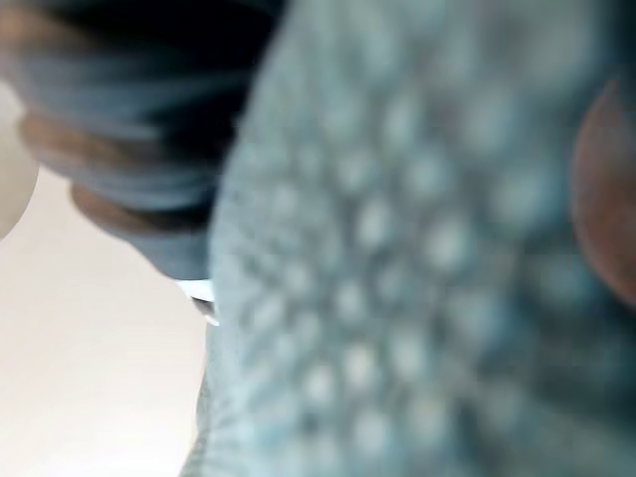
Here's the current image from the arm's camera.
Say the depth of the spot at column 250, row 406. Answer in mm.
The spot at column 250, row 406 sits about 54 millimetres away.
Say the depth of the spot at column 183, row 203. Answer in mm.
The spot at column 183, row 203 sits about 63 millimetres away.
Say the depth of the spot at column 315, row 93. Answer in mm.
The spot at column 315, row 93 sits about 43 millimetres away.
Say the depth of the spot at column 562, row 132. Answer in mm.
The spot at column 562, row 132 sits about 31 millimetres away.
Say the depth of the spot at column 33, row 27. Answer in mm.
The spot at column 33, row 27 sits about 40 millimetres away.
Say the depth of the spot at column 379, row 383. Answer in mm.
The spot at column 379, row 383 sits about 41 millimetres away.
